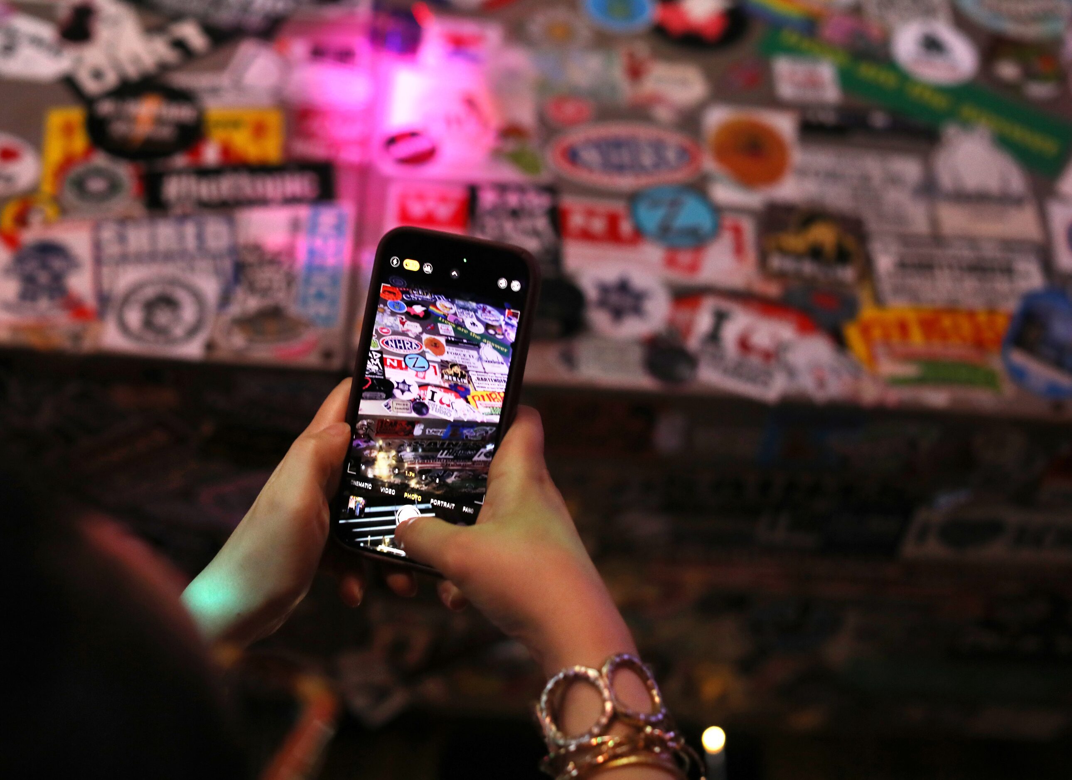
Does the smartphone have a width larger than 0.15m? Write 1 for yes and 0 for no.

0

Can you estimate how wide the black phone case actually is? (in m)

0.074m.

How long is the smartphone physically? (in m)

0.147m.

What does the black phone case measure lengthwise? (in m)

0.149m.

